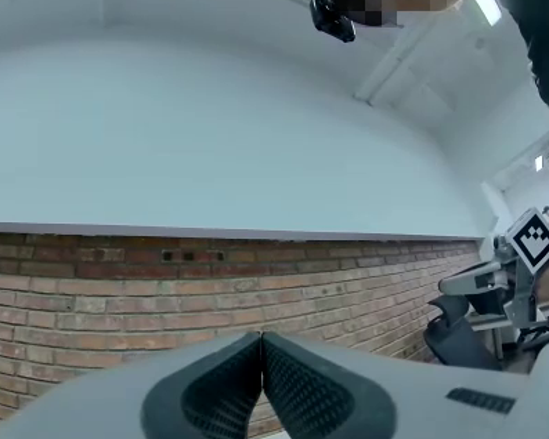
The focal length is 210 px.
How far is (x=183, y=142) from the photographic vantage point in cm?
72.6

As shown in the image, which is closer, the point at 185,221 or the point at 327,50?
the point at 185,221

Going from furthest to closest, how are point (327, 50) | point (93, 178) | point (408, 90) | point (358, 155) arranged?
point (408, 90), point (327, 50), point (358, 155), point (93, 178)

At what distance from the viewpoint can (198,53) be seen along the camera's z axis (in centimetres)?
103.1

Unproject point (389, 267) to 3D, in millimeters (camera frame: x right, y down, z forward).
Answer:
(654, 263, 1084)

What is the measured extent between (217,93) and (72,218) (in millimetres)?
840

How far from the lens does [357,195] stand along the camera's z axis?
39.42 inches

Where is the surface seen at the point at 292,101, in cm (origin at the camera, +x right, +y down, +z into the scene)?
(11.1, -69.4, 113.7)

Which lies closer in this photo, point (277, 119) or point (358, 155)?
point (277, 119)

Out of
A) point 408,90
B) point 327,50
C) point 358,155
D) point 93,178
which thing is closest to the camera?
point 93,178

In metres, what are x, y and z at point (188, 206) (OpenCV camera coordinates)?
(-0.275, -0.045, 0.634)

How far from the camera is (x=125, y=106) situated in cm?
68.7

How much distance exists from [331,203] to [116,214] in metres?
0.813

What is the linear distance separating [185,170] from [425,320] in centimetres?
152.1

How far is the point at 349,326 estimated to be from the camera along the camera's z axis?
83.5 centimetres

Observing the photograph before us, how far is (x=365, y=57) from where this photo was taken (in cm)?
158.4

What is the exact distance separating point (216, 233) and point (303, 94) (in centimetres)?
108.7

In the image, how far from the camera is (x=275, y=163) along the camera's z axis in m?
0.865

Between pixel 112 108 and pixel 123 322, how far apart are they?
82.9 cm

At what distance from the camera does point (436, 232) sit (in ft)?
4.038

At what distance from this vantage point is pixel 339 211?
89.8 cm

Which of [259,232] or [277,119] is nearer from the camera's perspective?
[259,232]

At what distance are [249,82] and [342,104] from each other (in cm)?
71.4
